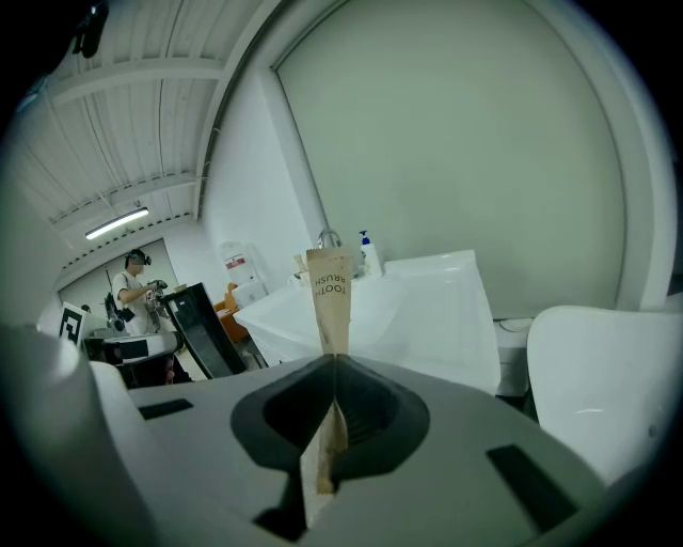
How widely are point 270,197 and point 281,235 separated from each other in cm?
28.2

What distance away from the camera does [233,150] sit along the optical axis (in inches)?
45.14

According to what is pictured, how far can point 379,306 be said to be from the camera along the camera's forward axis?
0.636 metres

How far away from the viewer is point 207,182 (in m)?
1.911

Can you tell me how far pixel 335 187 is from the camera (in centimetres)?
86.2

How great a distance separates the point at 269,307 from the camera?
29.96 inches

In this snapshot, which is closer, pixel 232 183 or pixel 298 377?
pixel 298 377

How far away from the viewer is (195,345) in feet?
3.524

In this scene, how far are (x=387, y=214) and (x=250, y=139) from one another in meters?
1.209

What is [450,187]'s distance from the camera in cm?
53.2

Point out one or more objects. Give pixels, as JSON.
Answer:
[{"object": "toothbrush packet", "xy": [329, 294]}]

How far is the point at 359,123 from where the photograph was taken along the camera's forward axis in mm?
633

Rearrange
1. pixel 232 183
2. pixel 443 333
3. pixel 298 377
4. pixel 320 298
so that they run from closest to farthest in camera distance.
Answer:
1. pixel 298 377
2. pixel 320 298
3. pixel 443 333
4. pixel 232 183

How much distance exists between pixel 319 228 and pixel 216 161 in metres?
1.888

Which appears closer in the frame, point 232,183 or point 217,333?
point 217,333

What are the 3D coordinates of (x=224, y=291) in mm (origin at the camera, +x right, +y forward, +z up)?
(-2643, 3236, -416)

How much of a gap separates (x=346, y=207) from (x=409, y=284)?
56.5 cm

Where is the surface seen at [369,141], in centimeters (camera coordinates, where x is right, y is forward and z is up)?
(14.5, 64.7, 63.6)
